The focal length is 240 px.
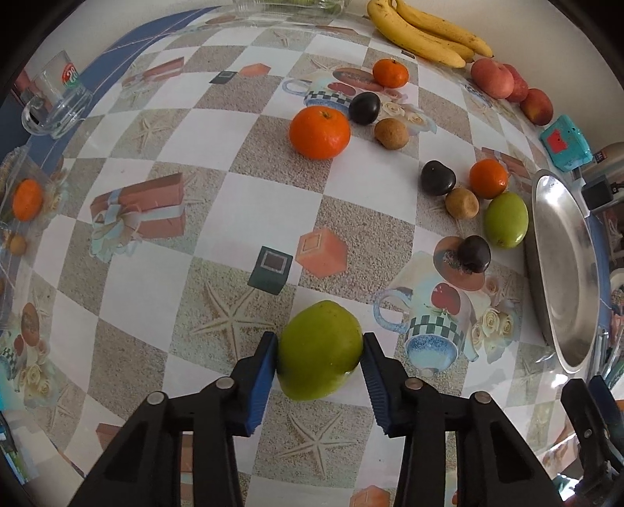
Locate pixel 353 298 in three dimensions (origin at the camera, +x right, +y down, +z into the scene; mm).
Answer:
(21, 14, 135)

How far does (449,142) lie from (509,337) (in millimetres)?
181

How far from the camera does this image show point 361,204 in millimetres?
148

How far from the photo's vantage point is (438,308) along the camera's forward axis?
14.1 cm

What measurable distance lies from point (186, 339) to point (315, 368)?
78 millimetres

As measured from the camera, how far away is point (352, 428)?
12.2cm

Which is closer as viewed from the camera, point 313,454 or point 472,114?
point 313,454

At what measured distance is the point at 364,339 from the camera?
0.109 m

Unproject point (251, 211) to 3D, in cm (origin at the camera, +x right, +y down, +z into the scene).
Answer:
(-3.9, -3.8, 13.8)

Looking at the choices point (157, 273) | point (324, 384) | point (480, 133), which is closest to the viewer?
point (324, 384)

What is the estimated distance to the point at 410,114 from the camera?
0.567ft

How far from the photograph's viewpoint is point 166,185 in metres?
0.134

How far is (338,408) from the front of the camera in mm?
123

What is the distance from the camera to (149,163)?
0.135 metres

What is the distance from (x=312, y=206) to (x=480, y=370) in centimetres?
16.9

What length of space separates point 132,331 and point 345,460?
0.156 m

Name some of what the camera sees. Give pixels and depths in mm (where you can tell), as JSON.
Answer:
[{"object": "green fruit", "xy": [318, 351], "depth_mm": 96}, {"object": "glass mug", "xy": [55, 105]}]
